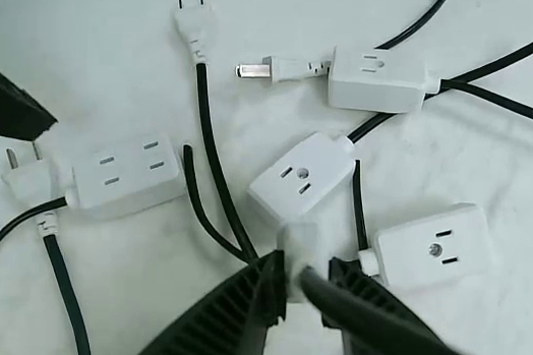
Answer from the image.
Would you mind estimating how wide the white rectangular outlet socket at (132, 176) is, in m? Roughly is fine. 0.04 meters
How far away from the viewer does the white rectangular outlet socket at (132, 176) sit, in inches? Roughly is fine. 9 inches
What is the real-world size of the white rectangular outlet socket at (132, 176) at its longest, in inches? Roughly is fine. 2 inches
